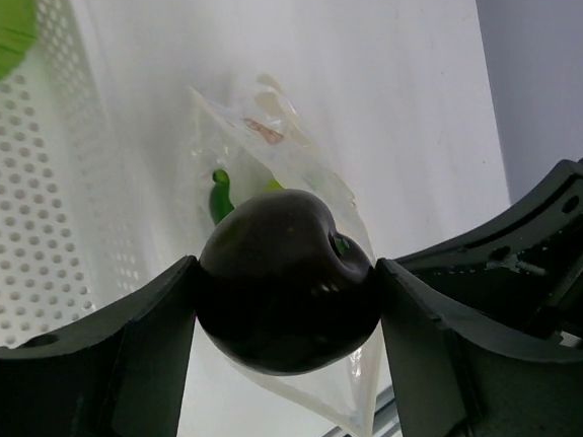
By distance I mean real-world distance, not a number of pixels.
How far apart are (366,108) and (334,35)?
0.097 meters

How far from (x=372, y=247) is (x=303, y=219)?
394 mm

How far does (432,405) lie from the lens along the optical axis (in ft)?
0.289

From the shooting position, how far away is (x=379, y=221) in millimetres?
510

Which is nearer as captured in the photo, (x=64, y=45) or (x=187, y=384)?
(x=64, y=45)

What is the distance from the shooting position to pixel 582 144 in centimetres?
66.4

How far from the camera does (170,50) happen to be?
362mm

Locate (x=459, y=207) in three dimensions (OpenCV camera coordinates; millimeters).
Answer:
(264, -18, 613)

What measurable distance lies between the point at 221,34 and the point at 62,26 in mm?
167

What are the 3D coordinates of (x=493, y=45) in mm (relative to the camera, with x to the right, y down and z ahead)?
(382, -328, 733)

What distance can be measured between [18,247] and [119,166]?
11.0 cm

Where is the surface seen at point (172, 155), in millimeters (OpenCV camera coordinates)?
(-108, -57, 361)

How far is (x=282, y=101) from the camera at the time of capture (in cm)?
43.0

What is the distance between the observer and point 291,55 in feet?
1.441

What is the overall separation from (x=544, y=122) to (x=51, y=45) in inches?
29.85

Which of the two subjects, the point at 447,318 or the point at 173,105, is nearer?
the point at 447,318

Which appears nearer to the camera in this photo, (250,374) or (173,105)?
(173,105)

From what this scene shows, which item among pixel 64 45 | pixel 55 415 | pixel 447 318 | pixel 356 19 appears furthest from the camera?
pixel 356 19

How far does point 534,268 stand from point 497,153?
60.0cm

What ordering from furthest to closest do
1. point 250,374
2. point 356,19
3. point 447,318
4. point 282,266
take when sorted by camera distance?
point 356,19 > point 250,374 > point 282,266 > point 447,318

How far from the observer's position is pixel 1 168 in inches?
11.20

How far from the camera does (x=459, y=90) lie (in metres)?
0.625

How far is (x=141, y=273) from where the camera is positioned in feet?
0.878
